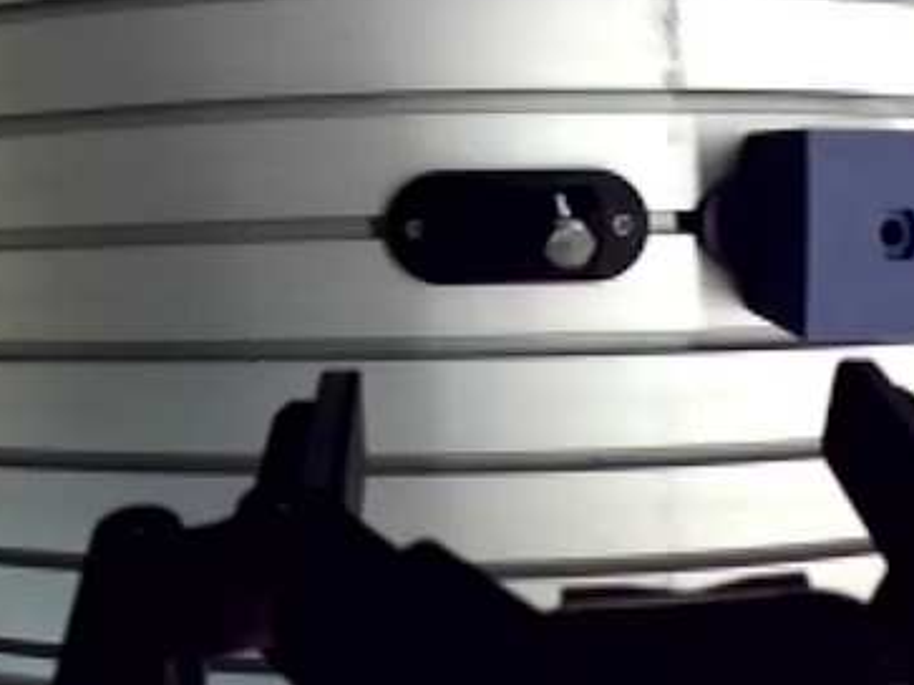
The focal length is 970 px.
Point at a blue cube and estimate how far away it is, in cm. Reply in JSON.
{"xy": [864, 232], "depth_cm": 31.7}
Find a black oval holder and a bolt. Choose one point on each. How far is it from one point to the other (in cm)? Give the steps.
Black oval holder: at (464, 227), depth ≈ 37.7 cm
Bolt: at (570, 243), depth ≈ 33.8 cm
Gap in the image plane ≈ 3.6 cm
Depth gap = 37.7 - 33.8 = 3.9 cm
Total distance = sqrt(gap in the image plane^2 + depth gap^2) = sqrt(3.6^2 + 3.9^2) = 5.3 cm
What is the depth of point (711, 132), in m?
0.383
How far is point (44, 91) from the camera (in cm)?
38.8
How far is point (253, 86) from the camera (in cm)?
38.6
